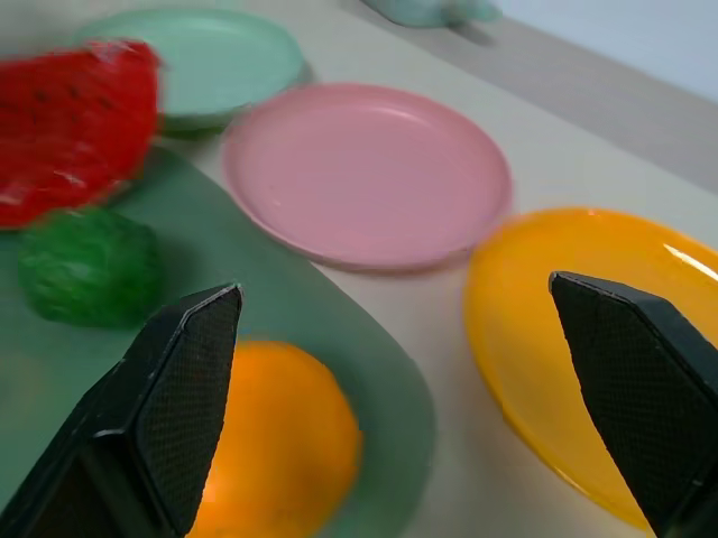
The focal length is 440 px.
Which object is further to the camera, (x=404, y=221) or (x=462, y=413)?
(x=404, y=221)

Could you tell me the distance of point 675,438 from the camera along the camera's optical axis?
2.49 inches

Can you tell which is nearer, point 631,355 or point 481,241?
point 631,355

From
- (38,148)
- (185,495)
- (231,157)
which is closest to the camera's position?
(185,495)

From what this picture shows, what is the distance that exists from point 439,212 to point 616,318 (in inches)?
8.86

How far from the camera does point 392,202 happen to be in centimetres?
30.0

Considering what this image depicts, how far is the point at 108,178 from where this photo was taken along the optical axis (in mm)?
255

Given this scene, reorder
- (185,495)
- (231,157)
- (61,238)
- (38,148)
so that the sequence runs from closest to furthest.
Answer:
(185,495) < (61,238) < (38,148) < (231,157)

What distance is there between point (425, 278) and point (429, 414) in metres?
0.084

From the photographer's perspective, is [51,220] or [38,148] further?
[38,148]

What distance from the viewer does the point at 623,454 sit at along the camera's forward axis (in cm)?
7.5

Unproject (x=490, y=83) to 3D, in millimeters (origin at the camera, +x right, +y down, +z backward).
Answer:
(143, -192, -458)

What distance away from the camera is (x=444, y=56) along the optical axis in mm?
487

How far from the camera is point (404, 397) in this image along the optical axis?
21.1 cm

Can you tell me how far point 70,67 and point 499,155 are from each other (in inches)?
10.73

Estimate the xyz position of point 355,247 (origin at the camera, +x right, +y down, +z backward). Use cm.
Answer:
(0.1, -1.3, -26.8)

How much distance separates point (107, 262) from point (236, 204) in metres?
0.109

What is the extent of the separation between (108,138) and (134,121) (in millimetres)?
17

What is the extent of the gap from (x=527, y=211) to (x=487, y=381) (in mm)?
155

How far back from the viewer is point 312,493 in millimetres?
131

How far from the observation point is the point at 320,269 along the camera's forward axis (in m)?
0.257

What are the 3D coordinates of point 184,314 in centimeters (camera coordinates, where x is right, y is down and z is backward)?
(-2.8, 0.8, -7.4)

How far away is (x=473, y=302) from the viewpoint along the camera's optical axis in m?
0.241
